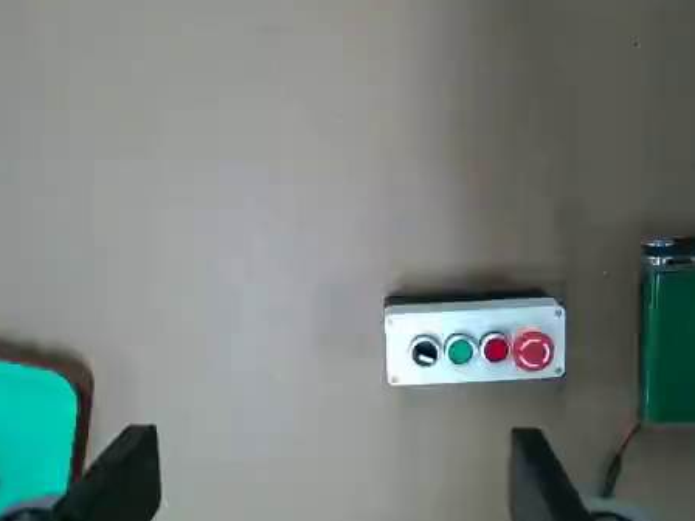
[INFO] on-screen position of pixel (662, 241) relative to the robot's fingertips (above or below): above
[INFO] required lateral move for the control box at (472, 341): right
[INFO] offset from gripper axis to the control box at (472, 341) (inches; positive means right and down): [4, 4]
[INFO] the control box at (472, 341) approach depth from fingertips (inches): 16
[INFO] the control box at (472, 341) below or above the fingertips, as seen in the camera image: above
